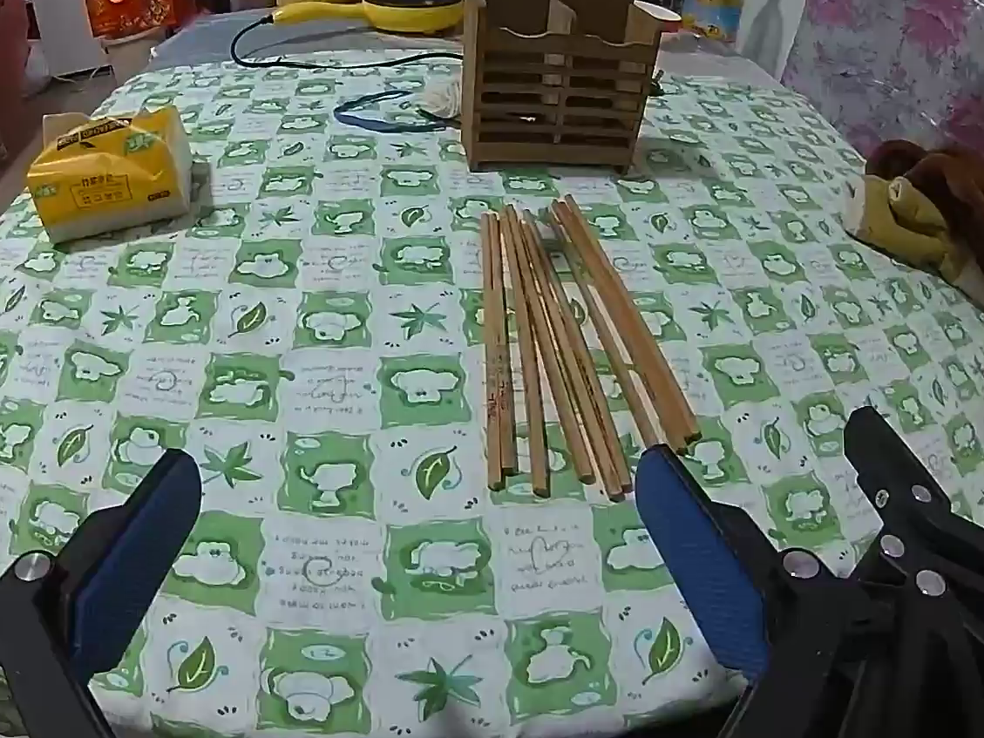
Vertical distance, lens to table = 21.9 cm
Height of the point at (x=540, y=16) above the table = 11.4 cm
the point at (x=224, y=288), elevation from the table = 0.0 cm
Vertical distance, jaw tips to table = 10.2 cm
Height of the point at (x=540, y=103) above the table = 5.5 cm
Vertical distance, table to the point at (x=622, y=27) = 11.1 cm
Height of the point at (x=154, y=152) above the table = 5.6 cm
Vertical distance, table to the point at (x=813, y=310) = 0.0 cm
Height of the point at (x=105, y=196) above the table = 3.5 cm
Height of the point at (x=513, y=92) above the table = 6.5 cm
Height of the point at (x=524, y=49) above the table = 10.0 cm
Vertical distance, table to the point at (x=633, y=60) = 9.9 cm
